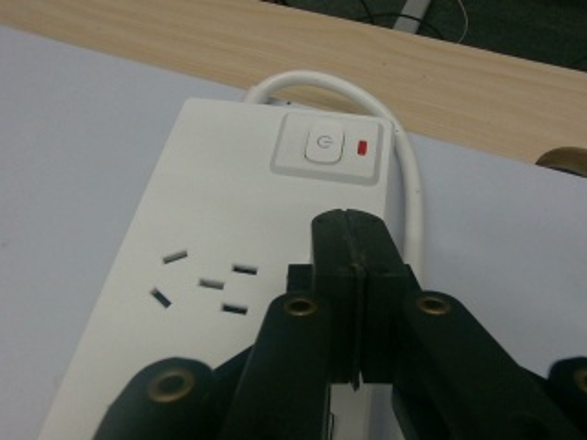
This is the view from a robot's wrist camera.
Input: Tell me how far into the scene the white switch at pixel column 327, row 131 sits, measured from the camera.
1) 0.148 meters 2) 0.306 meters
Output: 1)
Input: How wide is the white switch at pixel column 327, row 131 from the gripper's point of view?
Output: 0.013 meters
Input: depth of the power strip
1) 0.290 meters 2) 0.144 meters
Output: 2)
